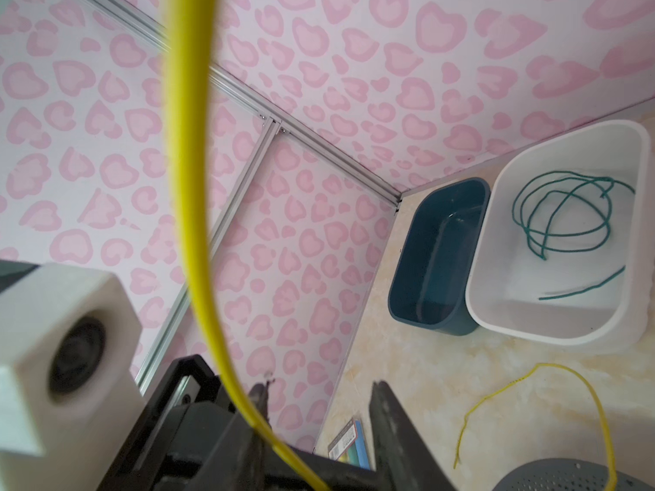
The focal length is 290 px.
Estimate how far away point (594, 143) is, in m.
0.34
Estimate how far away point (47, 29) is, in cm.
60.6
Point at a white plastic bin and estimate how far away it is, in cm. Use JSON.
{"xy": [618, 144], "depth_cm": 32.6}
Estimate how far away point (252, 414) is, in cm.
6.6
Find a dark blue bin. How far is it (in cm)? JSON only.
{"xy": [427, 304], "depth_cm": 53.1}
